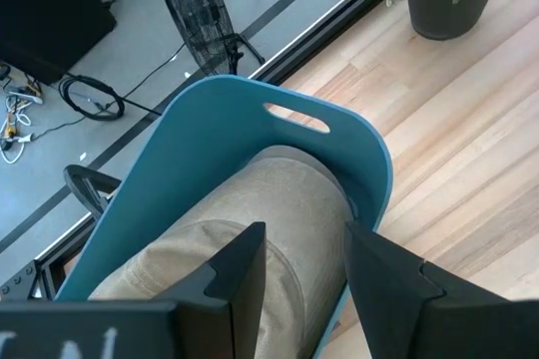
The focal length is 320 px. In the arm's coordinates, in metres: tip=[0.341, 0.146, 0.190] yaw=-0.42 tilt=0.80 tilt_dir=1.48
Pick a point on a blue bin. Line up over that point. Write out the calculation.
Blue bin: at (218, 126)
Spot straight below the gripper: (359, 286)
Error right in the image ≈ -0.101 m
Error up in the image ≈ 0.131 m
Image right, in the arm's axes = (cos(yaw), sin(yaw)) = (cos(-0.42), sin(-0.42)) = (0.913, -0.408)
Image up, in the arm's axes = (-sin(yaw), cos(yaw)) = (0.408, 0.913)
Move = error right × image right + error up × image up = -0.101 × (0.913, -0.408) + 0.131 × (0.408, 0.913) = (-0.039, 0.161) m
Goal = tip + move = (0.341, 0.146) + (-0.039, 0.161) = (0.302, 0.307) m
Distance to move = √((-0.039)² + 0.161²) = 0.166 m
Lined up before the move (within 0.02 m)? 0.166 ≥ 0.02, so no
